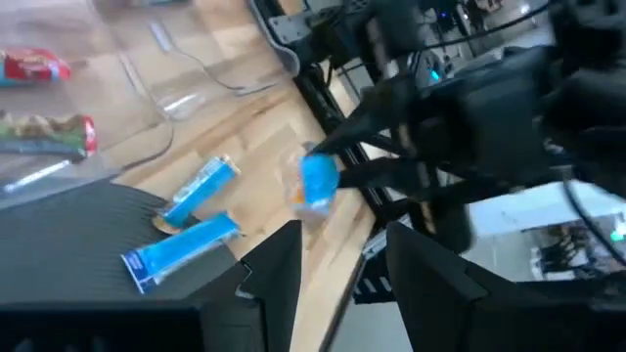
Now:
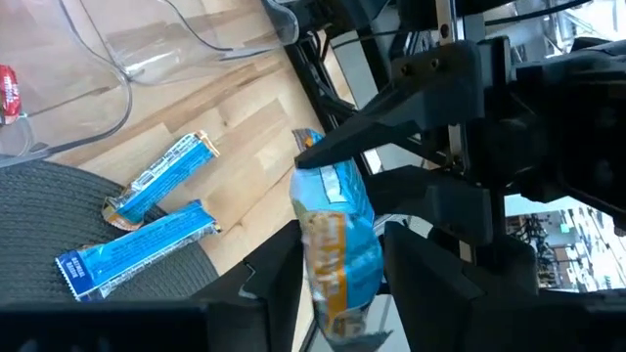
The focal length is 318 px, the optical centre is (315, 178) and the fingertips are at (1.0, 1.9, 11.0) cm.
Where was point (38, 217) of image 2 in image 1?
[107, 225]
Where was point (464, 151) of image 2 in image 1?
[410, 143]
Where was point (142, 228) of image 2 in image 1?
[182, 232]
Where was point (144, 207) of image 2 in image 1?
[182, 216]
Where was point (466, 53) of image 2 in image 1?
[390, 85]
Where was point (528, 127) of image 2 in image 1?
[433, 126]
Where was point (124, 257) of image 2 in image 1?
[170, 254]
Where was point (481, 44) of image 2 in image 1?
[401, 78]
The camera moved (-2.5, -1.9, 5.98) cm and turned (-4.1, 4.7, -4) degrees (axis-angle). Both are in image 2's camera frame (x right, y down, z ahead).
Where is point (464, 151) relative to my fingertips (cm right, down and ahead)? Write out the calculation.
In image 1: (410, 143)
Lens distortion: small
With the camera's turn undone = (410, 143) rotated by (4.1, -4.7, 4) degrees = (386, 127)
Disparity in x = 386 - 464 = -78 px
Pixels from centre = 386 - 315 = 71 px
Depth = (focal length × move right - pixels from centre × move ahead) / disparity = (318 × (-2.5) - 71 × 5.98) / (-78) = (-795 - 424.58) / (-78) = -1219.58 / (-78) = 15.6 cm
Right of the camera = (x - centre x) × depth / focal length = (464 - 315) × 15.6 / 318 = 7.3 cm
Down from the camera = (y - centre y) × depth / focal length = (151 - 178) × 15.6 / 318 = -1.3 cm
Offset = (right, down, depth) - fingertips = (7.3, -1.3, 15.6) - (1.0, 1.9, 11.0) = (6.3, -3.2, 4.6) cm
Between the fingers? no
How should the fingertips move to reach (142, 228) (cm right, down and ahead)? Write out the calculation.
In image 1: (182, 232)
Lens distortion: small
With the camera's turn undone = (182, 232) rotated by (4.1, -4.7, 4) degrees = (149, 200)
Disparity in y = 200 - 228 = -28 px
Pixels from centre = 200 - 178 = 22 px
Depth = (focal length × move down - pixels from centre × move ahead) / disparity = (318 × (-1.9) - 22 × 5.98) / (-28) = (-604.2 - 131.56) / (-28) = -735.76 / (-28) = 26.3 cm
Right of the camera ≈ -14.5 cm
Down from the camera ≈ 4.1 cm
Offset = (right, down, depth) - fingertips = (-14.5, 4.1, 26.3) - (1.0, 1.9, 11.0) = (-15.5, 2.2, 15.3) cm
Between the fingers? no
